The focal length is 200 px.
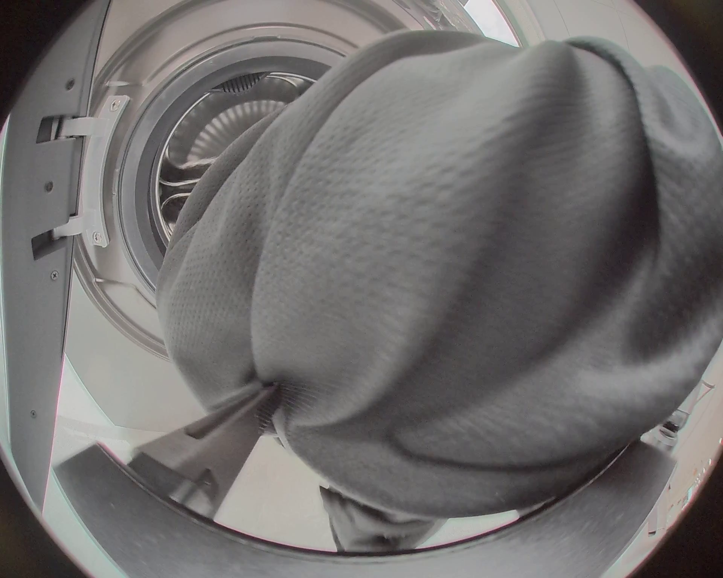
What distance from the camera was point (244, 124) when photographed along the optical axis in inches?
11.10
